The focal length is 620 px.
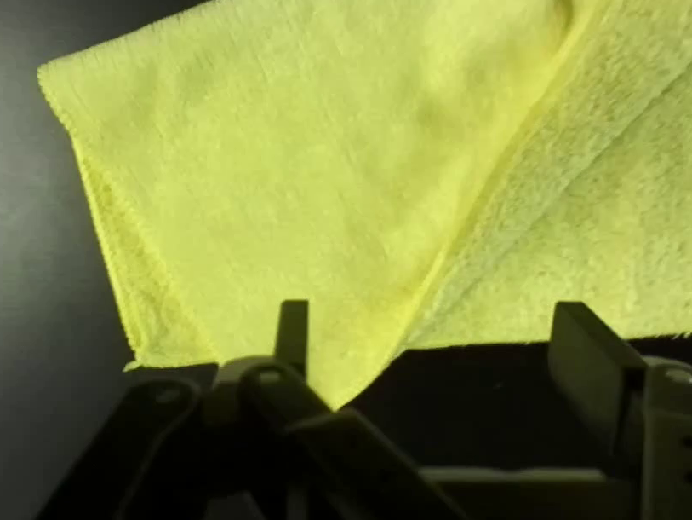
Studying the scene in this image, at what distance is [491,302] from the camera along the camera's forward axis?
0.856ft

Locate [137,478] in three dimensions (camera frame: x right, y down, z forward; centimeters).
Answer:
(-3.1, 3.2, 9.2)

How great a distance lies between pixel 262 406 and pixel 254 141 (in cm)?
14.3

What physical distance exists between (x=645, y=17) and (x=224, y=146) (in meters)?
0.148

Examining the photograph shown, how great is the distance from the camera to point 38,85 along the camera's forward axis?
23.5 cm

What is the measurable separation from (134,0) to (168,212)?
0.260 ft

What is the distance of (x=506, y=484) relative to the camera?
0.097 metres

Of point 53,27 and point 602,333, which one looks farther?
point 53,27

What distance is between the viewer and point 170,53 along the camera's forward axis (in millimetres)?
224

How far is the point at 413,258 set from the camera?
0.816ft

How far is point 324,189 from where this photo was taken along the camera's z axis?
0.240 m

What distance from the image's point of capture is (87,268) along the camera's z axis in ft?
0.862

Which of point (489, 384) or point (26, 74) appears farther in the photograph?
point (489, 384)

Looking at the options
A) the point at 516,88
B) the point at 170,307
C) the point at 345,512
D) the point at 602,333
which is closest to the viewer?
the point at 345,512

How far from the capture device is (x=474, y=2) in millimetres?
209

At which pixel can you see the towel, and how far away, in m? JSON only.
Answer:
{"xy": [299, 176], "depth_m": 0.239}

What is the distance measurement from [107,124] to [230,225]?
0.060 metres

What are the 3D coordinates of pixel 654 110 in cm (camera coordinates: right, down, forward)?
(11.2, -5.4, 23.1)
